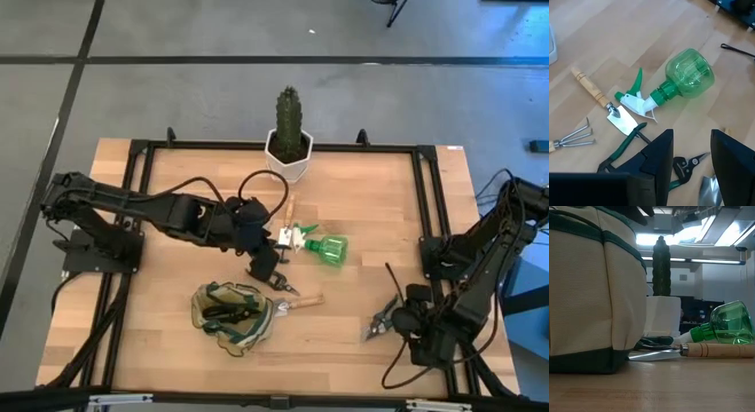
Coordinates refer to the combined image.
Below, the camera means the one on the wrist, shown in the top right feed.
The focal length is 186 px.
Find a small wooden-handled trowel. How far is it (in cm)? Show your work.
Pixel: (599, 94)
Edge pixels: (571, 69), (632, 130)
Apparent size = √((632 - 571)² + (130 - 69)²) = 86 px
Actual size ≈ 15.5 cm
Distance = focal length × actual size / apparent size = 186 × 15.5 / 86 = 33.5 cm
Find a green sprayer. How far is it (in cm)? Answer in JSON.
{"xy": [681, 75], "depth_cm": 33.0}
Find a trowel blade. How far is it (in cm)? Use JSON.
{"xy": [707, 189], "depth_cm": 32.8}
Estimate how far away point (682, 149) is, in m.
0.347
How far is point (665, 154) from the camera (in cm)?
7.2
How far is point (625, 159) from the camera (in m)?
0.318
